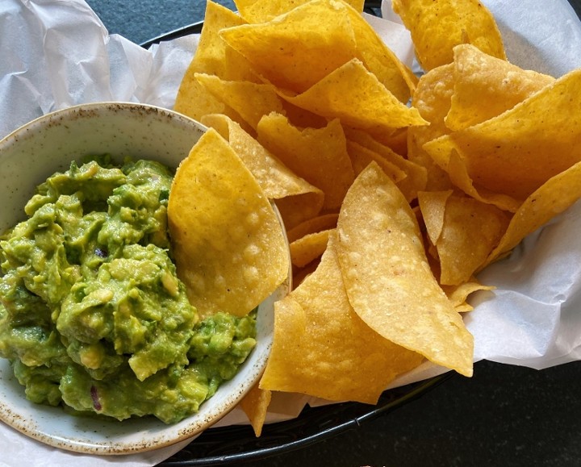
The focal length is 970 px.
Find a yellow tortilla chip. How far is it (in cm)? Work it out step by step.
Pixel: (396, 274)
Endpoints: (351, 187), (464, 374)
Apparent size = √((464 - 351)² + (374 - 187)²) = 218 px
Real size ≈ 8.0 cm
Distance from the camera = focal length · real size / apparent size = 970 · 8.0 / 218 = 35.6 cm
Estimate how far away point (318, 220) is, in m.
0.384
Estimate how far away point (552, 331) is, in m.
0.351
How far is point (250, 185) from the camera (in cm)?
35.0
